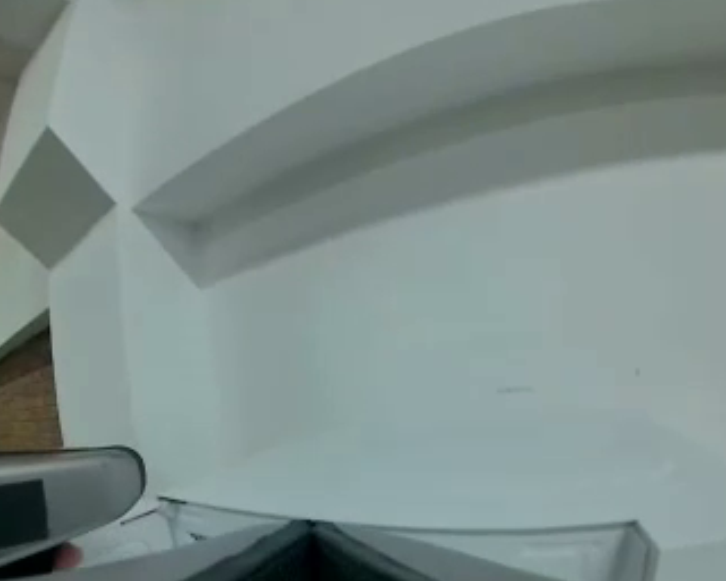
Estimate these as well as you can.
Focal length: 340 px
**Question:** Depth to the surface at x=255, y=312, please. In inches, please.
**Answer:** It's roughly 24.9 inches from the lens.

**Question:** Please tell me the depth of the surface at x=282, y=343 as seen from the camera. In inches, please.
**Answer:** The depth is 23.6 inches.

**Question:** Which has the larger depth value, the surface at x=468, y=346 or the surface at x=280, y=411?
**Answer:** Probably the surface at x=280, y=411.

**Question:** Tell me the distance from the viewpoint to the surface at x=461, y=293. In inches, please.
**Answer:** Depth: 19.5 inches.

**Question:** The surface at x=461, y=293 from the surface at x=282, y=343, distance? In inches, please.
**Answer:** Estimated: 12.6 inches.

